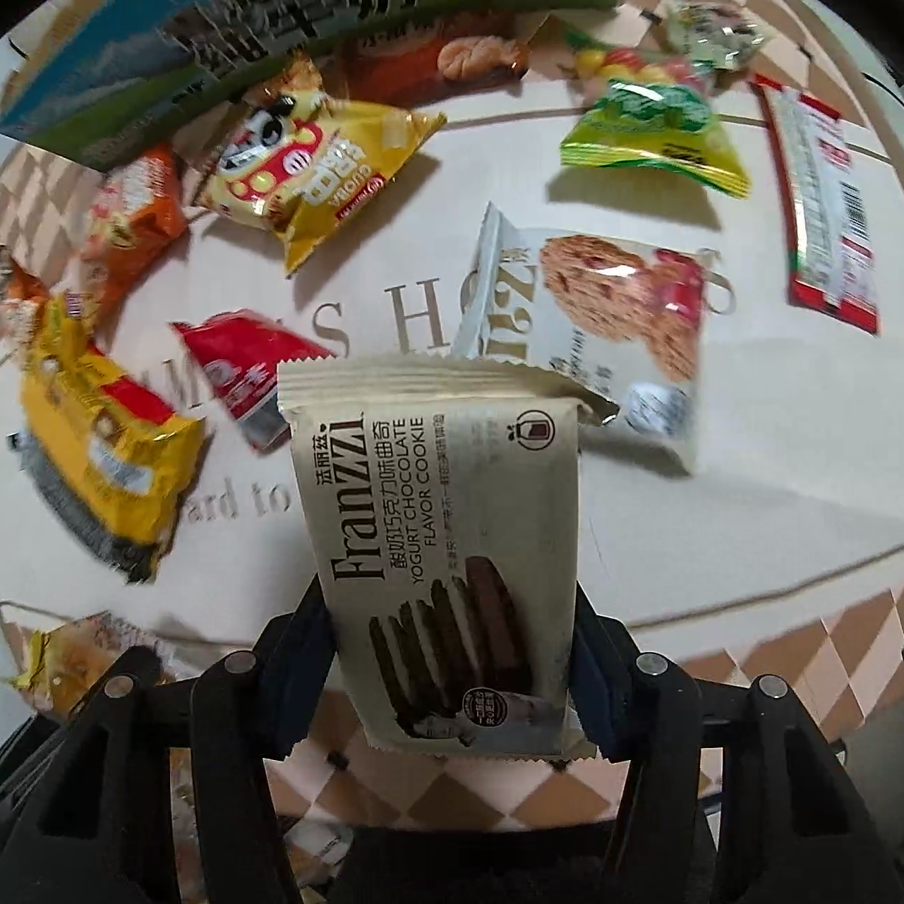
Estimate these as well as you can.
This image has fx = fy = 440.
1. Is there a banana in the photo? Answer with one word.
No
2. The beige Franzzi chocolate cookie pack at pixel (x=441, y=523): how wide? Answer in a sentence.
The estimated width of the beige Franzzi chocolate cookie pack at pixel (x=441, y=523) is 2.1 in.
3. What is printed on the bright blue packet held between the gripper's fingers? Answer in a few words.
The held packet is cream, printed with Franzzi.
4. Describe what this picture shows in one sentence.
A black gripper holds a cream-coloured packet of Franzzi cookies over a table scattered with colourful wrapped snacks.
5. I'd like to know the distance between the object at pixel (x=314, y=178) and the beige Franzzi chocolate cookie pack at pixel (x=441, y=523). Answer in a sentence.
From the object at pixel (x=314, y=178) to the beige Franzzi chocolate cookie pack at pixel (x=441, y=523) it is 5.4 in.
